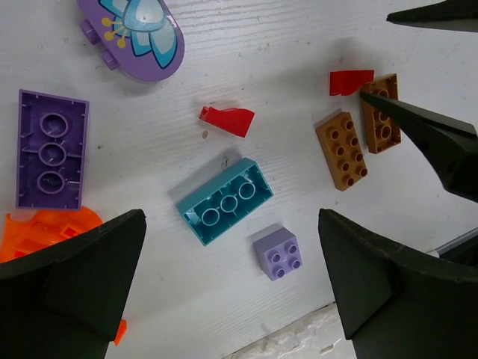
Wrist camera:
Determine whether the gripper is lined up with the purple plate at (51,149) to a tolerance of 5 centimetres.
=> nope
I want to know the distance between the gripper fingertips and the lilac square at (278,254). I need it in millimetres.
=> 104 millimetres
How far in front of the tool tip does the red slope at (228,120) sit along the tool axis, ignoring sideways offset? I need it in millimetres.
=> 78 millimetres
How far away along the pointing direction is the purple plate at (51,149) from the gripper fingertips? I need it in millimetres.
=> 34 millimetres
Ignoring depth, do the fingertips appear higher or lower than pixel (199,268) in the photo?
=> higher
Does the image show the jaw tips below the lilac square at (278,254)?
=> nope
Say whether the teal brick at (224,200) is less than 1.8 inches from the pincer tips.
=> nope
